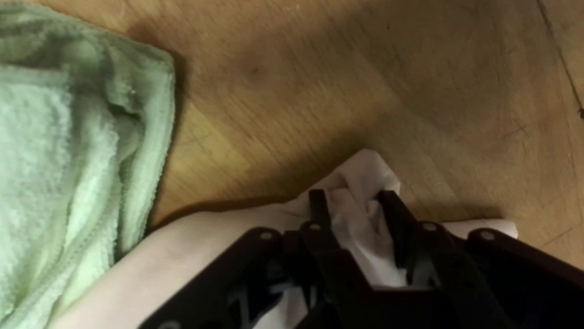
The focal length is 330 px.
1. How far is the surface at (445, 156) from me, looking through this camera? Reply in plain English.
It's 17.8 cm away.
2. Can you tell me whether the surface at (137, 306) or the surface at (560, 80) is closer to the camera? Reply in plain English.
The surface at (137, 306).
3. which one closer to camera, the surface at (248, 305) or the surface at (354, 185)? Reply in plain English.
The surface at (248, 305), I think.
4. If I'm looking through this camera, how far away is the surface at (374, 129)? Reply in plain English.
That's 16.9 cm.
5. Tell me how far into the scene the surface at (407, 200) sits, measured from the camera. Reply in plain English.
Maybe 18.7 cm.
